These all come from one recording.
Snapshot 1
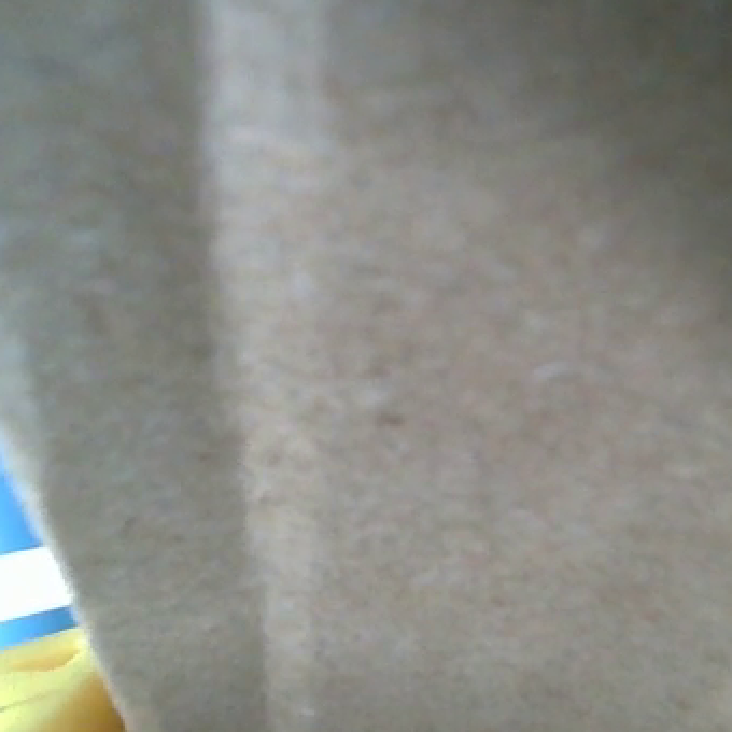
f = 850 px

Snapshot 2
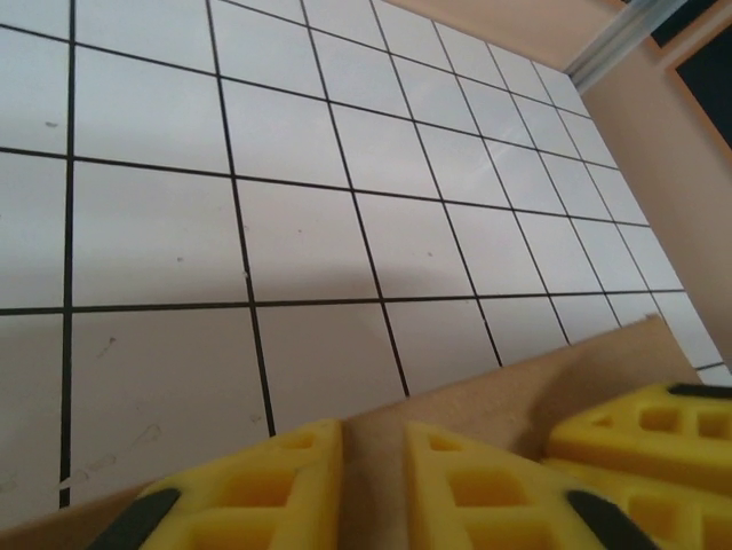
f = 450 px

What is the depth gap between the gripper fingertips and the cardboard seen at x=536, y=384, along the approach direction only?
~46 millimeters
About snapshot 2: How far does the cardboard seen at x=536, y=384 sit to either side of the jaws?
54 millimeters to the right
